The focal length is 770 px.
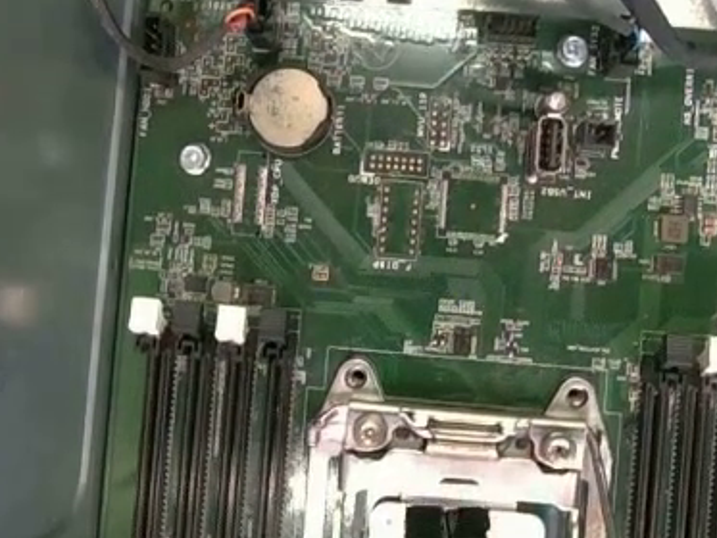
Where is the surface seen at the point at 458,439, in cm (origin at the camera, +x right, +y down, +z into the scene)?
(2.5, 4.1, 18.7)

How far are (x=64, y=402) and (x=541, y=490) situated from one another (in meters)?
0.115

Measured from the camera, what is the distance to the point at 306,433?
195mm

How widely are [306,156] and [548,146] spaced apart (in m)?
0.061

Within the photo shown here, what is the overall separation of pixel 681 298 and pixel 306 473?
0.104m

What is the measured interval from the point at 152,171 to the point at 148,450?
7.1 cm

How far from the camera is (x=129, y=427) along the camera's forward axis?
198 mm

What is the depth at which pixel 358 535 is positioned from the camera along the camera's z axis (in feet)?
0.621

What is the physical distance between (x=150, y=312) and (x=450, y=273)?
2.88 inches

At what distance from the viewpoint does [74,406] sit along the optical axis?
18.6cm

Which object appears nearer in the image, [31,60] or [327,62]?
[31,60]

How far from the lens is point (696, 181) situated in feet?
0.619

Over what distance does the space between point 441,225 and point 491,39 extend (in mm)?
50

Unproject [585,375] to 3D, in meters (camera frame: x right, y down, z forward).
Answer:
(0.057, 0.027, 0.191)

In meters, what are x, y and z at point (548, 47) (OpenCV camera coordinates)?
(0.049, -0.057, 0.192)

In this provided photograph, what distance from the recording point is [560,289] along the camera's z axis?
7.53 inches

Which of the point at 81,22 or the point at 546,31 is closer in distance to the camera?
the point at 81,22

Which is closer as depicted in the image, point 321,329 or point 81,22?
point 81,22

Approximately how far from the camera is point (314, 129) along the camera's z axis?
0.622 ft

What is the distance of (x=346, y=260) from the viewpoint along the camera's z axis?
0.195 meters

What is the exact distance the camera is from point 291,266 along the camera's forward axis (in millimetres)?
196
